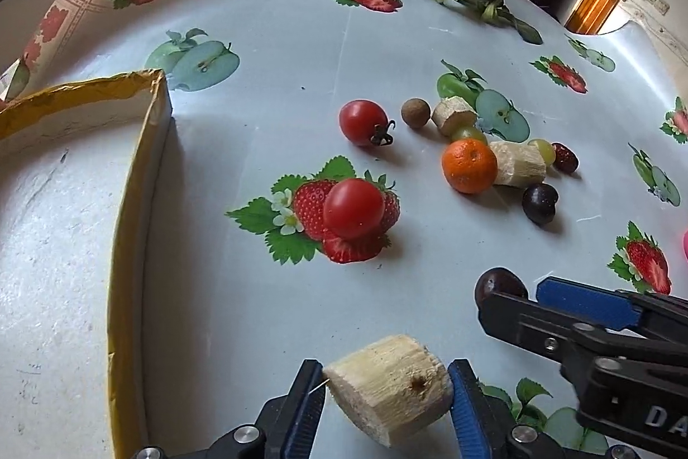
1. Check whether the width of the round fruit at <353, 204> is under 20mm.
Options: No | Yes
No
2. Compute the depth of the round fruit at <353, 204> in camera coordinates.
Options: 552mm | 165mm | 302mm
165mm
